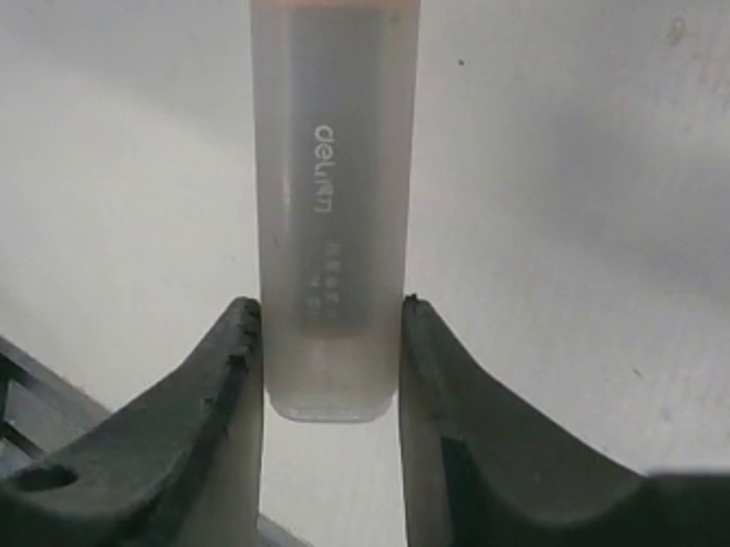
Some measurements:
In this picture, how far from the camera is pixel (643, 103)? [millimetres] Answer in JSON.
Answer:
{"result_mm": 212}
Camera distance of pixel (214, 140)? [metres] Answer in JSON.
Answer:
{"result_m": 0.286}
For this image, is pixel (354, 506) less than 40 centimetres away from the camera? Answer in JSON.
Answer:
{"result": true}
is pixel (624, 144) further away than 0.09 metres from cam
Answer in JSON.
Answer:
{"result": true}
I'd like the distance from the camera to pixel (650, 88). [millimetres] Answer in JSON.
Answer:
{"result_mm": 211}
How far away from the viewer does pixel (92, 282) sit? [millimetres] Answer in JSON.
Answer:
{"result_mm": 329}
